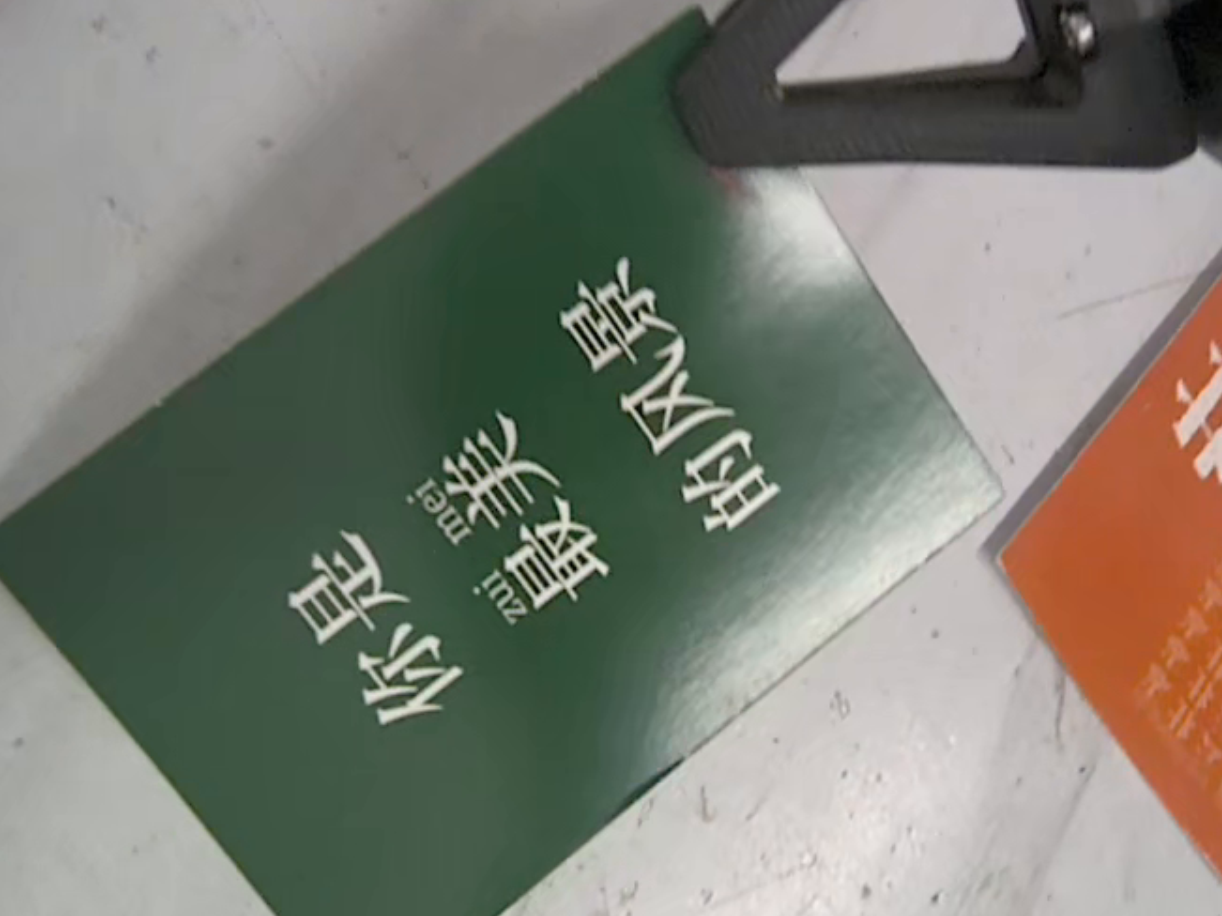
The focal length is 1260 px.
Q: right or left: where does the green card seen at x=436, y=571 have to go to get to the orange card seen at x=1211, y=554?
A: right
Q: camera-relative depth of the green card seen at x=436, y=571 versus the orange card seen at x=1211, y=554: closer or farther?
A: closer
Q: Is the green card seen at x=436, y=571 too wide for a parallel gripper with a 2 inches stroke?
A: yes
